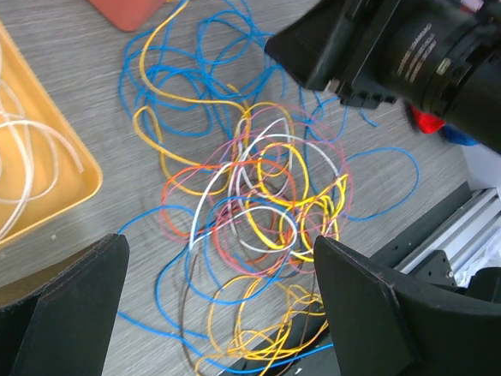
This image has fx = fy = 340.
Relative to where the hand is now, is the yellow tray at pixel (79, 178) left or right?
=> left
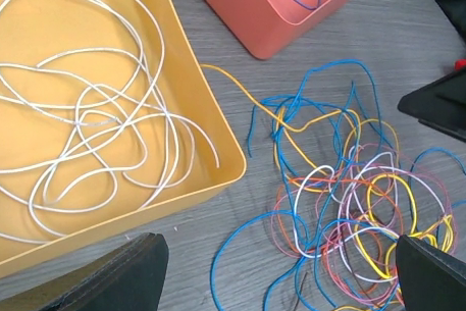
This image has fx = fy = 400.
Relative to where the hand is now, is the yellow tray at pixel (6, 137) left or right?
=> left
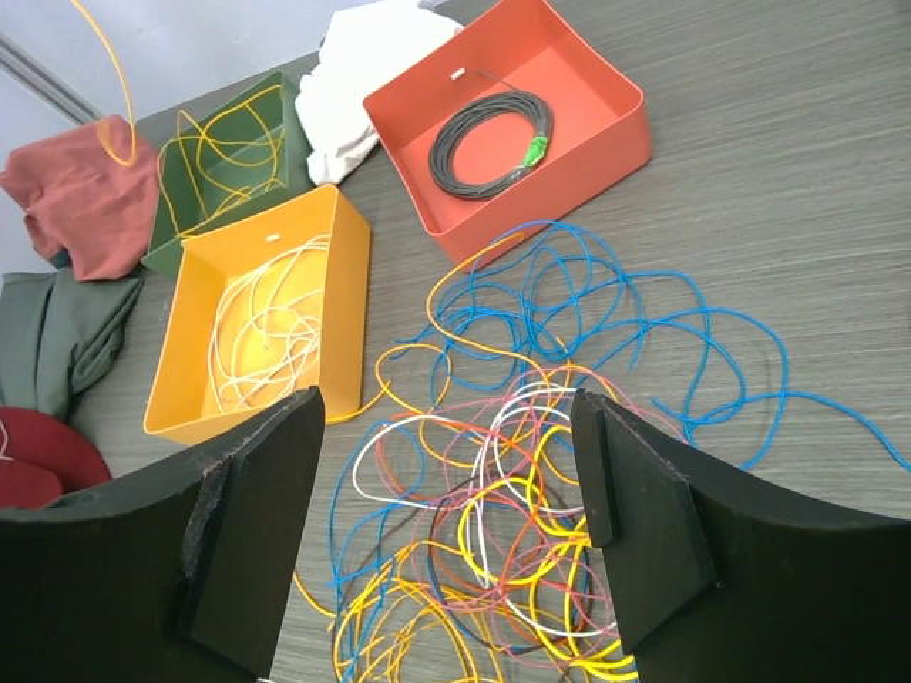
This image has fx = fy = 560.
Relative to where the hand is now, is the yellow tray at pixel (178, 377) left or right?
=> left
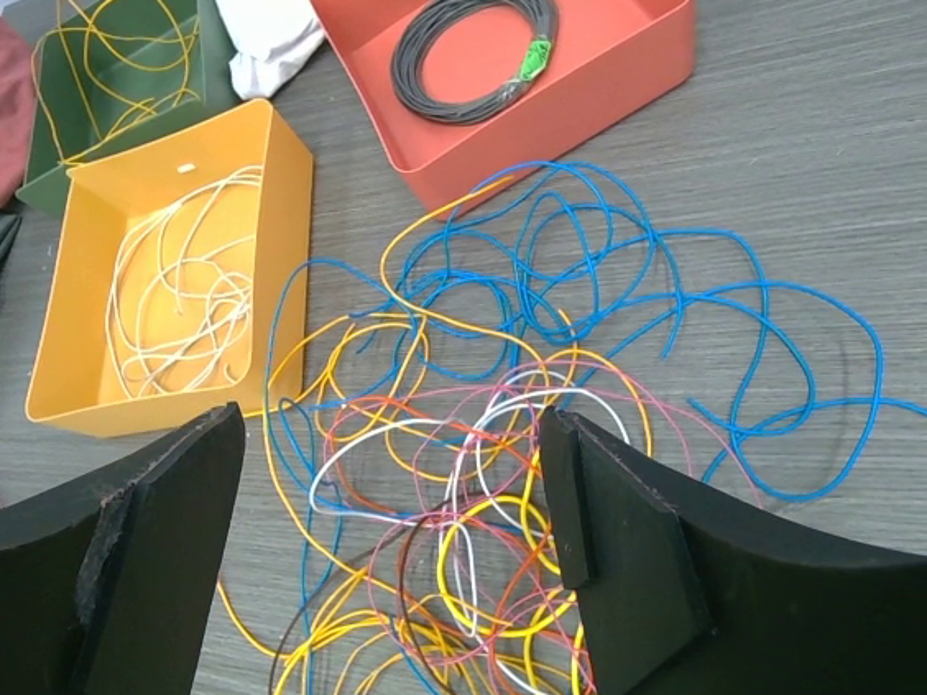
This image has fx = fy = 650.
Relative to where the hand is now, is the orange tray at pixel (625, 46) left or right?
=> right
